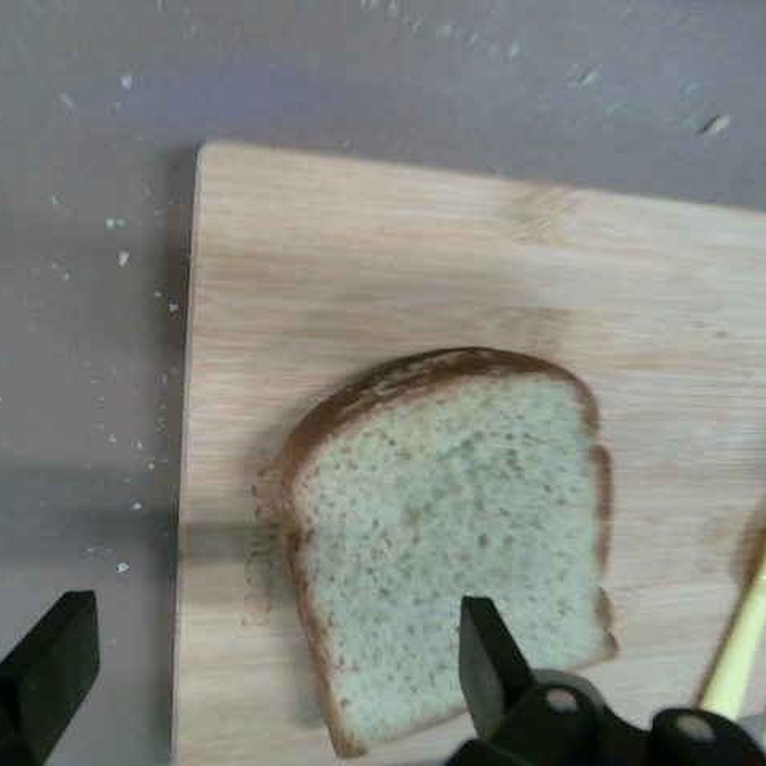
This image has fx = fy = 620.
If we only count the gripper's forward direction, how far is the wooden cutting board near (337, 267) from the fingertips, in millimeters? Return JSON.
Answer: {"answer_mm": 18}
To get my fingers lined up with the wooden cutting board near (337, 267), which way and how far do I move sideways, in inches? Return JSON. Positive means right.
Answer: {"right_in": 0.6}
